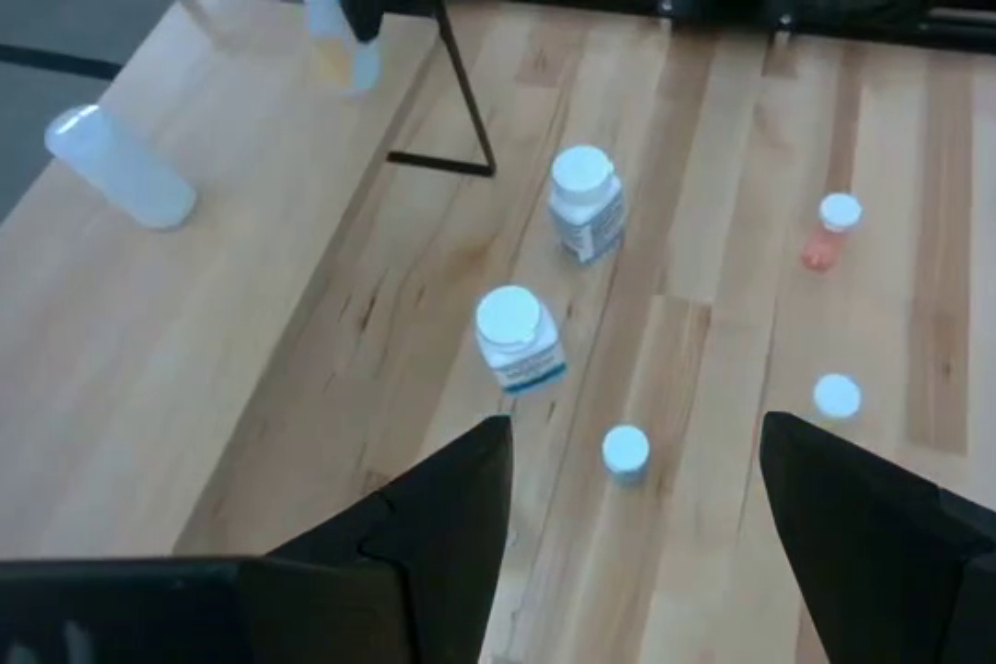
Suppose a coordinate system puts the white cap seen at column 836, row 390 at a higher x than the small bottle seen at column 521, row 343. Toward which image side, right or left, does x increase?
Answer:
right
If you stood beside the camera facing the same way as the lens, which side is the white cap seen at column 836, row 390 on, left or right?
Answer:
right
